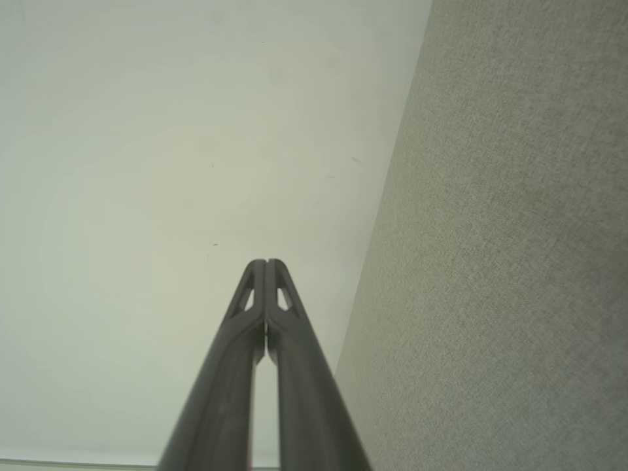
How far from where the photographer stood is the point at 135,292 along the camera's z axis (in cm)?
61.9

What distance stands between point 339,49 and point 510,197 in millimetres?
351

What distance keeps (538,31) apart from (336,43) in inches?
12.29

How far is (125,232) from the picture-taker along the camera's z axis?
55.4 cm

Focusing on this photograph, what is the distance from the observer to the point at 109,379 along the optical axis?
2.445 feet

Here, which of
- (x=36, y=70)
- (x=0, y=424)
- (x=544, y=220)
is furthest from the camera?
(x=0, y=424)

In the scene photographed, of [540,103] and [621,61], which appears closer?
[621,61]

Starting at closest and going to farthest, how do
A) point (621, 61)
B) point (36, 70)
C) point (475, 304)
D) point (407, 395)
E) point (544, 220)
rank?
1. point (621, 61)
2. point (544, 220)
3. point (475, 304)
4. point (407, 395)
5. point (36, 70)

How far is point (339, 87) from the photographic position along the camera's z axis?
47.0 cm

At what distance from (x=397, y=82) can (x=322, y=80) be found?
0.107m

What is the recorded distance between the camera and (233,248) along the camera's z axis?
0.600 m

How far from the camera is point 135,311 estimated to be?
640 millimetres

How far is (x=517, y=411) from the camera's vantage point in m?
0.179

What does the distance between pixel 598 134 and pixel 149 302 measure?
70.0cm

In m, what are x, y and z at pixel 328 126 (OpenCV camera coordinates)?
(0.020, -0.168, 0.498)

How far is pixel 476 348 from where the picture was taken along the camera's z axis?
215 mm

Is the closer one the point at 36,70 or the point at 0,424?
the point at 36,70

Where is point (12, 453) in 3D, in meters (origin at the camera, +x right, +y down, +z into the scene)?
(-0.790, 0.577, 0.715)

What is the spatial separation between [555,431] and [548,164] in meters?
0.129

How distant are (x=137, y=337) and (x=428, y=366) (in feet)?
2.119

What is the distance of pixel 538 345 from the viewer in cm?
17.1

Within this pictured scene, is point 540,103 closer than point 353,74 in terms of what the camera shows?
Yes

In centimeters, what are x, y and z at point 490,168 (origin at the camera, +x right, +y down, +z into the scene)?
(11.1, -4.2, 21.4)
